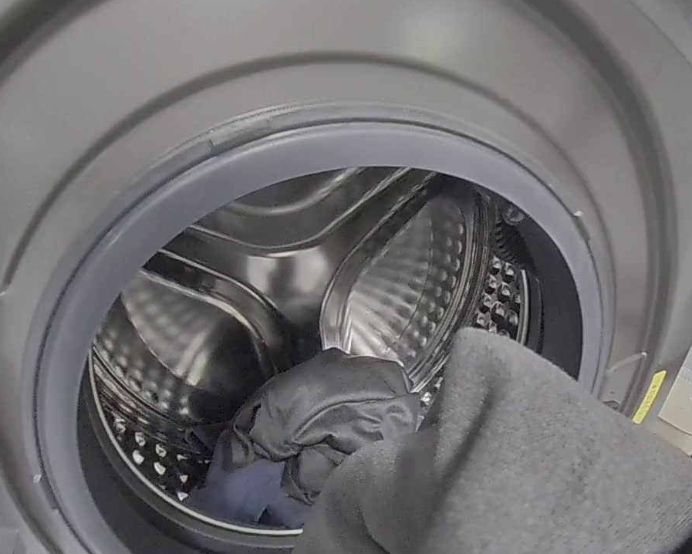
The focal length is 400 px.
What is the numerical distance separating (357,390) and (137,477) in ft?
0.62

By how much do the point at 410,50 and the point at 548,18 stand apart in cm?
6.4

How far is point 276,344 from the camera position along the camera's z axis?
470 mm

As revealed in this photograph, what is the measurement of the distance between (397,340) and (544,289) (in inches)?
12.15

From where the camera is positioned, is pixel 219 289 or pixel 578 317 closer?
pixel 578 317

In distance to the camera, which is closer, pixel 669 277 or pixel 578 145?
pixel 578 145

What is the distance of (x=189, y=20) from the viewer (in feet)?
0.40

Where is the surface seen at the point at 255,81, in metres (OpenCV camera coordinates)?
(-0.032, -0.064, 0.134)

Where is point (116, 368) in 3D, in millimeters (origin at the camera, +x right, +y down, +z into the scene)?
(-248, 87, 417)

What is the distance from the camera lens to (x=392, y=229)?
0.48 metres

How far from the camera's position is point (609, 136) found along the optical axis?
0.567ft

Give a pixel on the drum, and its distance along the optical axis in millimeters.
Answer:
(412,270), 518 millimeters

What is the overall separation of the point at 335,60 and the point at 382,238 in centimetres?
34.0

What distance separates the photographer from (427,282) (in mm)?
532

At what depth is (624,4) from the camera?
14.0 centimetres

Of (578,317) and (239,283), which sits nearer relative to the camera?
(578,317)

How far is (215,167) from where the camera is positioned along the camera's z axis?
134 mm

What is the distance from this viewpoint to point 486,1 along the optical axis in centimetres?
13.7
